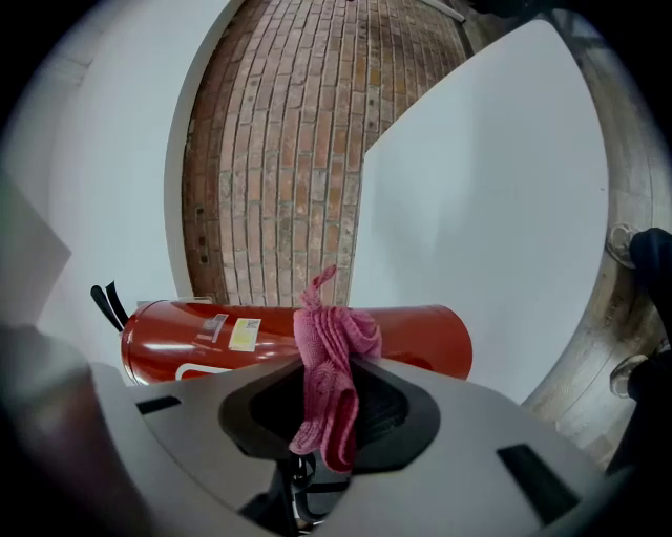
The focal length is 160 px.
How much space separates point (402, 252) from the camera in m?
0.299

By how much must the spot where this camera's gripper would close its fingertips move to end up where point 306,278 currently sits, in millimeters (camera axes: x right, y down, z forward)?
(-98, -44, 536)

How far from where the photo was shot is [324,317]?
0.328ft

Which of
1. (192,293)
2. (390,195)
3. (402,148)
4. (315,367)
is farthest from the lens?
(192,293)

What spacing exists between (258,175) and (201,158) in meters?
0.264

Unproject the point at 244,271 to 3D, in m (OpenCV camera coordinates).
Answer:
(-0.358, -0.021, 0.600)

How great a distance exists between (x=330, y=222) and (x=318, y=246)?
102 millimetres

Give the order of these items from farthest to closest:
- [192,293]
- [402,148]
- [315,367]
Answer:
[192,293] > [402,148] > [315,367]

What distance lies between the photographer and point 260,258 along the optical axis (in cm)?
59.2

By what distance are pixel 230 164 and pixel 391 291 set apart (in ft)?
2.244

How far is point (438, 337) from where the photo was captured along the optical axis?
0.134 metres

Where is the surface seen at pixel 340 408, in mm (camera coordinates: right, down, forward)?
(5, 78, 78)

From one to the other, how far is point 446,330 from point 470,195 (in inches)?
6.29

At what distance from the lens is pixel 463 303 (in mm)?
158

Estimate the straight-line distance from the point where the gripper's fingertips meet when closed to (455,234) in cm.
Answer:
20.9

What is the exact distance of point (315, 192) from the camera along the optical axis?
53.2cm

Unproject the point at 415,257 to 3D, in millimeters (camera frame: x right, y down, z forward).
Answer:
(147, -33, 259)

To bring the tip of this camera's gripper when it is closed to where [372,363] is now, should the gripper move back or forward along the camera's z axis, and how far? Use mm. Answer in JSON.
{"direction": "back", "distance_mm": 21}

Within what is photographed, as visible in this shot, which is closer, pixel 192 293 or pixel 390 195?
pixel 390 195

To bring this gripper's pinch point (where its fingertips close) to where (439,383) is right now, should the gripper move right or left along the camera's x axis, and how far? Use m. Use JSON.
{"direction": "right", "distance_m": 0.057}

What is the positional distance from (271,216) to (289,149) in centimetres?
25.4

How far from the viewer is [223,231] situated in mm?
535

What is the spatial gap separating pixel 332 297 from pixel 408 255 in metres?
0.451

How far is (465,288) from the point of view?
156mm

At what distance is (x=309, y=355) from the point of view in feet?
0.302

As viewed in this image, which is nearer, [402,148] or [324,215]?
[402,148]
